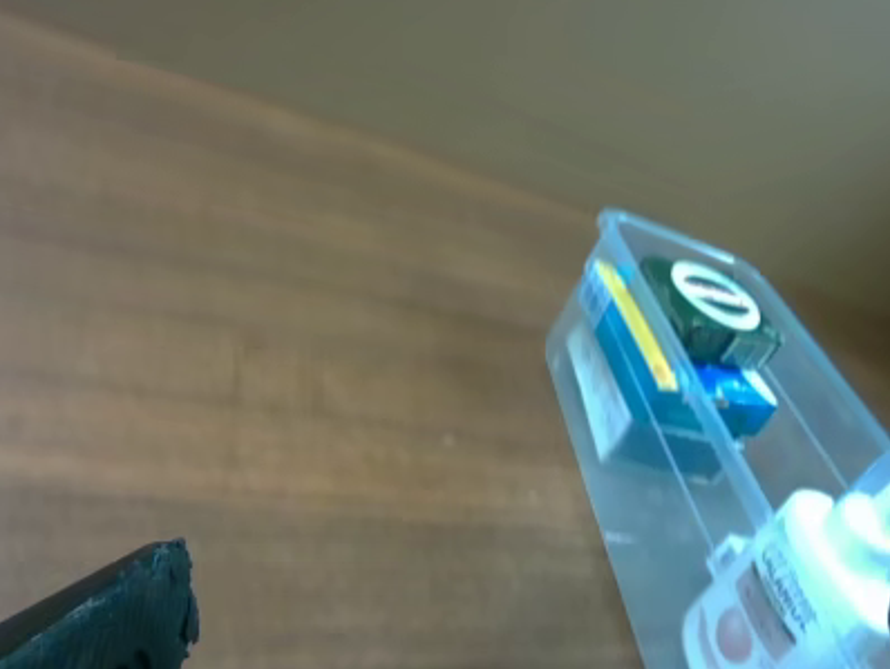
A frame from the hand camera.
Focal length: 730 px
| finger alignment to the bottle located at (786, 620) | right: 8.0 cm, down: 12.5 cm |
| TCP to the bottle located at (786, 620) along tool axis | 10.3 cm |
